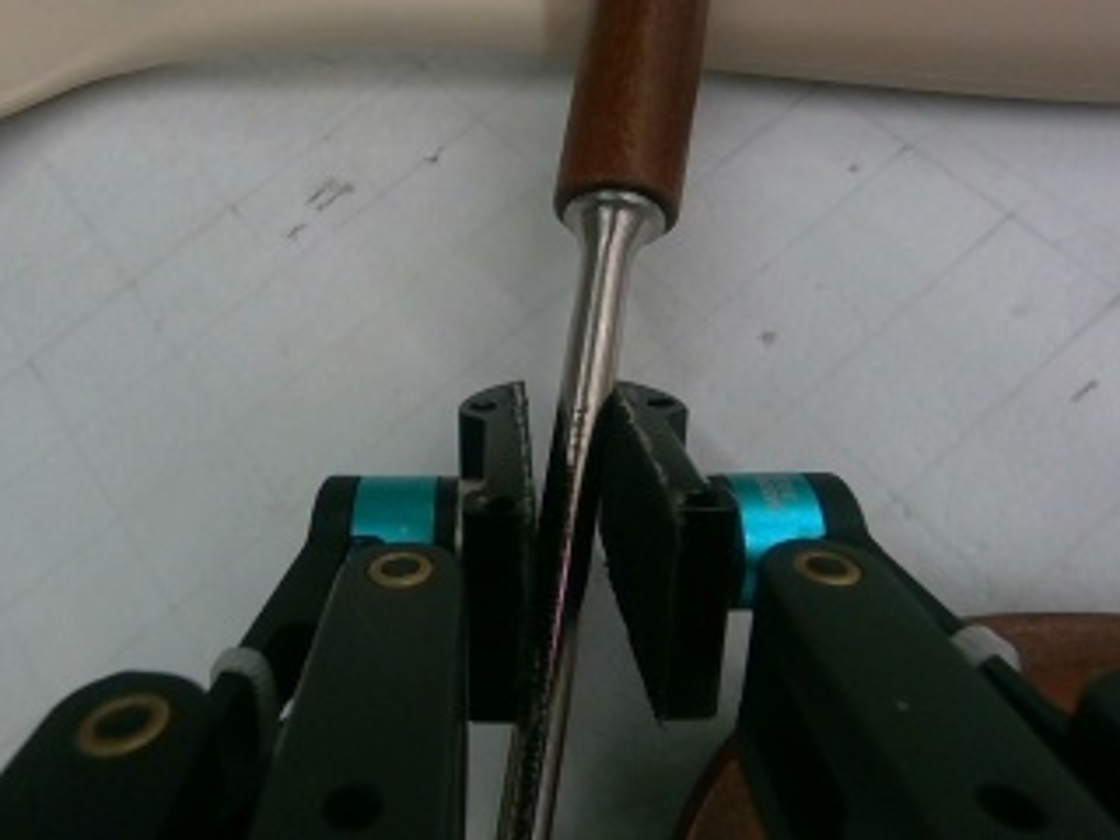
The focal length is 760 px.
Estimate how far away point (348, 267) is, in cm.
13.8
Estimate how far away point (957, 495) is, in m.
0.11
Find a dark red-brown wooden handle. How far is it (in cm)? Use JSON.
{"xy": [628, 131], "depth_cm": 9.3}
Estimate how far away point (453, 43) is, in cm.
13.7
